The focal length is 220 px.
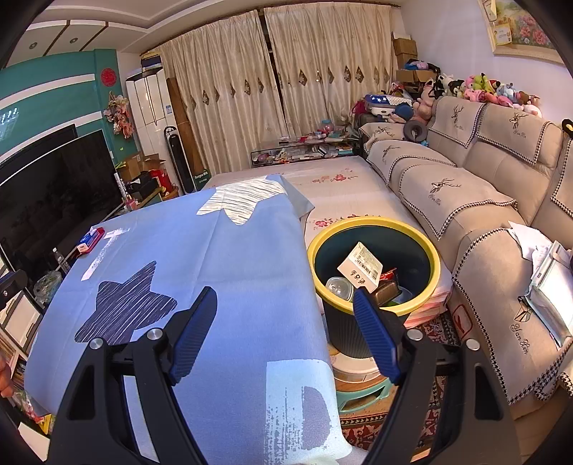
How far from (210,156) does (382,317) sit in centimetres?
313.7

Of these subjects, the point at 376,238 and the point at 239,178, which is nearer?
the point at 376,238

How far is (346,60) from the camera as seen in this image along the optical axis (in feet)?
6.563

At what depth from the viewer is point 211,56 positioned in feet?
6.645

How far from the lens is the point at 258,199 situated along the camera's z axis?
1.527ft

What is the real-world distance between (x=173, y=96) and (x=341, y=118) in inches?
87.59

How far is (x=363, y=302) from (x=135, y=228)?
0.582 meters

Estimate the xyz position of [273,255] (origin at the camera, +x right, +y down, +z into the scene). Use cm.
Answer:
(-1.6, 3.2, 32.3)

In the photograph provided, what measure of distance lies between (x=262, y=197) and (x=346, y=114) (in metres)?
2.589

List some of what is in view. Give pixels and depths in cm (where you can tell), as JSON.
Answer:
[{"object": "patterned rug", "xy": [361, 434]}, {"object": "white barcode box", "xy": [362, 265], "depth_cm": 36.3}, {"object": "beige sofa", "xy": [484, 200]}]

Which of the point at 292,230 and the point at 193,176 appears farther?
the point at 193,176

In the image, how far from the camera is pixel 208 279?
30.0 cm

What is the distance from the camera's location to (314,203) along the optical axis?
153.8cm

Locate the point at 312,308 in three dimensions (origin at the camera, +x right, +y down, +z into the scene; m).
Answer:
(0.033, 0.085, 0.242)

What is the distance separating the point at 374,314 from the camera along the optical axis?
85 millimetres

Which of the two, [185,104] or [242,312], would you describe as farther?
[185,104]

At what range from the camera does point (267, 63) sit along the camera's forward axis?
2.134 metres

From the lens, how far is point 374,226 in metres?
0.427
